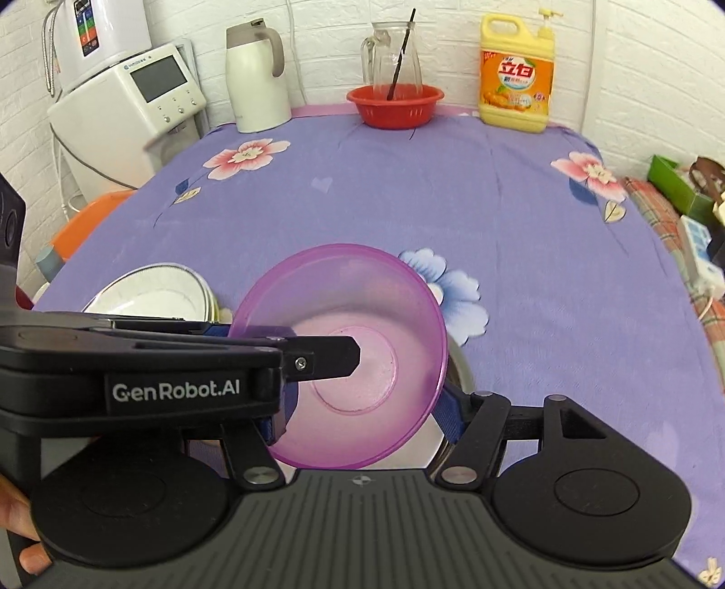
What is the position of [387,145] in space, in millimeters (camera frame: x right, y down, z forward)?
(40, -246, 520)

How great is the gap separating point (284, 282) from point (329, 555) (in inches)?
4.67

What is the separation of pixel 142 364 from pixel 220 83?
3.041 feet

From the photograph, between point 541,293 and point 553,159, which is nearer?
point 541,293

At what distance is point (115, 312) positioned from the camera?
27.6 cm

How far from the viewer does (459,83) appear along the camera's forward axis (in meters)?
0.618

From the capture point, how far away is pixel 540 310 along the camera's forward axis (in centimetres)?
26.0

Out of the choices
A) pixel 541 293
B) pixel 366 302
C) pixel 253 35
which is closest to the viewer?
pixel 366 302

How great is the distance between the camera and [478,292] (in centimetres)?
28.1

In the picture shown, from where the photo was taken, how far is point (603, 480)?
0.045 metres

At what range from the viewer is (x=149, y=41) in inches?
21.36

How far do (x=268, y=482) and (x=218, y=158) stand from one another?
25.37 inches

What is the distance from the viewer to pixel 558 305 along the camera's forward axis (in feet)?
0.857

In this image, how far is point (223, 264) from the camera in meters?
0.341

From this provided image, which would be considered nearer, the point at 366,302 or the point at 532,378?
the point at 366,302

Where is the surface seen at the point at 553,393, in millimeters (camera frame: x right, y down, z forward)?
(137, 70, 208)

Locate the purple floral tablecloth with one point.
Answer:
(453,204)

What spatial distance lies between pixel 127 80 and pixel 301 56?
0.413m
